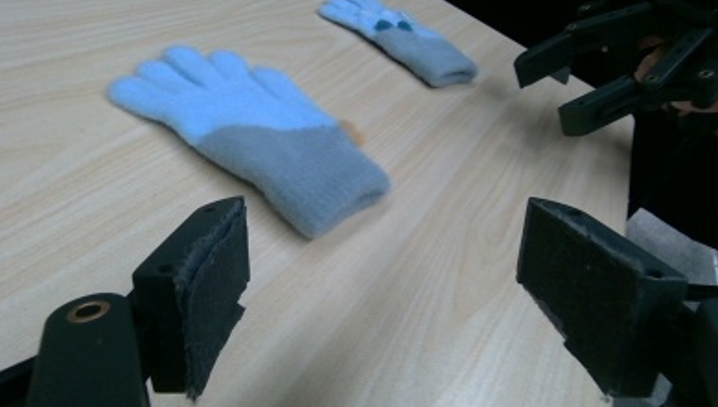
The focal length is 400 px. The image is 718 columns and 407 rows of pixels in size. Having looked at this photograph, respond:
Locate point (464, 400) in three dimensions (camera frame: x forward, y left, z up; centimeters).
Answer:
(14.3, -3.7, -7.0)

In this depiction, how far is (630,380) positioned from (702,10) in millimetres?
257

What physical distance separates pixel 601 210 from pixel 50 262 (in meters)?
0.287

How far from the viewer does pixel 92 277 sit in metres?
0.128

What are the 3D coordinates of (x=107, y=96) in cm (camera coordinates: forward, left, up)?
(18.1, 11.7, 5.0)

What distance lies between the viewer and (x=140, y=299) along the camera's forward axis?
0.064 m

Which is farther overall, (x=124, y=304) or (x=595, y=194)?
(x=595, y=194)

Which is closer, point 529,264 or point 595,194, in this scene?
point 529,264

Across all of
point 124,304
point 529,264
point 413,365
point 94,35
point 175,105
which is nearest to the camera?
point 124,304

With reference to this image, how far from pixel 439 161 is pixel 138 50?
0.176m

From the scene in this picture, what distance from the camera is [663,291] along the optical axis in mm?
66

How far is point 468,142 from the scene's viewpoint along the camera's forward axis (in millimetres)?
259

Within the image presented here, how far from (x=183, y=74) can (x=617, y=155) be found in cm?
32.0

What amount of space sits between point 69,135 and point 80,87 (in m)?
0.033

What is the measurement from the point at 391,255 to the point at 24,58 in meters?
0.191

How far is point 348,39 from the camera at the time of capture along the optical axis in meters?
0.299

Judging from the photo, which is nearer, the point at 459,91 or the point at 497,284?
the point at 497,284

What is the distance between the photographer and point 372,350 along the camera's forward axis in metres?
0.144

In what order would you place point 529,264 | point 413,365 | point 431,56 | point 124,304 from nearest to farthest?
1. point 124,304
2. point 529,264
3. point 413,365
4. point 431,56

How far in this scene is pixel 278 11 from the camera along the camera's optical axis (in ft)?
0.954

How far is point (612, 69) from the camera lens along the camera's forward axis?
11.50 inches

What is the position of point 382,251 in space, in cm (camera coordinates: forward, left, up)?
(17.5, -1.0, -2.1)

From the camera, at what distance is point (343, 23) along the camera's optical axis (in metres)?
0.308
